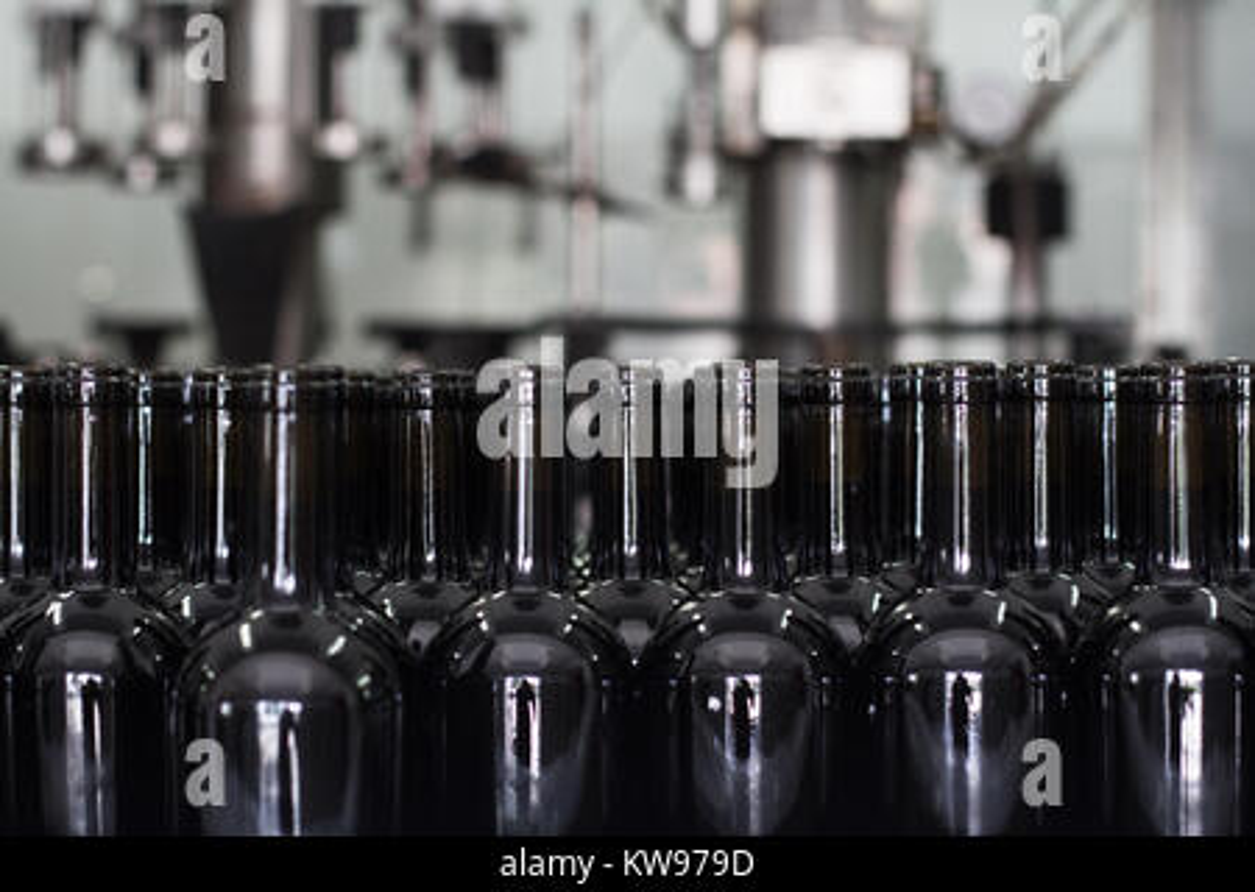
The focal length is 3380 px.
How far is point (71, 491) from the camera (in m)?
1.22
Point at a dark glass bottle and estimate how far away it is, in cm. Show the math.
Pixel: (960, 642)
Edges: (960, 363), (960, 832)
Apparent size = 832 − 363 = 469 px
Physical size ≈ 16.5 cm
Distance from the camera = focal length × physical size ÷ apparent size = 3380 × 16.5 ÷ 469 = 118.9 cm
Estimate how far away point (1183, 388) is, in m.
1.21
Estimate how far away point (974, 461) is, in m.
1.22
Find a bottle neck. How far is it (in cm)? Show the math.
Pixel: (746, 494)
Edges: (743, 586), (757, 386)
Apparent size = √((757 − 743)² + (586 − 386)²) = 200 px
Physical size ≈ 7.3 cm
Distance from the camera = focal length × physical size ÷ apparent size = 3380 × 7.3 ÷ 200 = 123.4 cm
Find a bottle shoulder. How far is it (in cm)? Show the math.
Pixel: (288, 659)
Edges: (188, 659), (397, 664)
Apparent size = √((397 − 188)² + (664 − 659)²) = 209 px
Physical size ≈ 7.1 cm
Distance from the camera = focal length × physical size ÷ apparent size = 3380 × 7.1 ÷ 209 = 114.8 cm
